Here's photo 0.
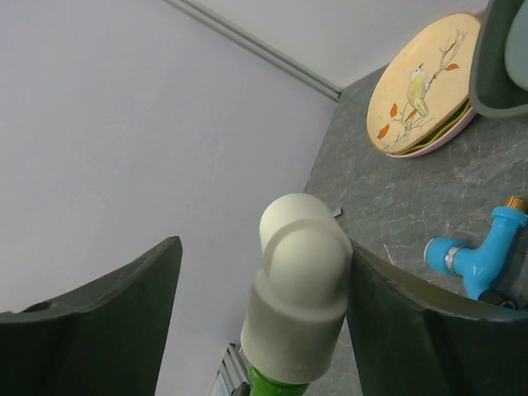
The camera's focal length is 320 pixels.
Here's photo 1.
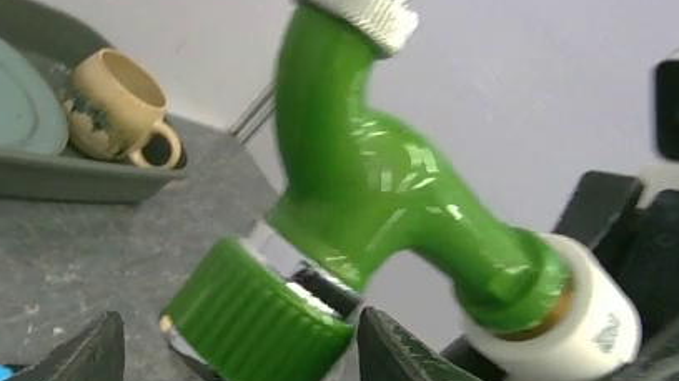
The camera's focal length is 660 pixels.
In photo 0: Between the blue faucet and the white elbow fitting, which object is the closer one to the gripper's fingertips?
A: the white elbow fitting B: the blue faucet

A

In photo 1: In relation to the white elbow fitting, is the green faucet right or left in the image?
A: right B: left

B

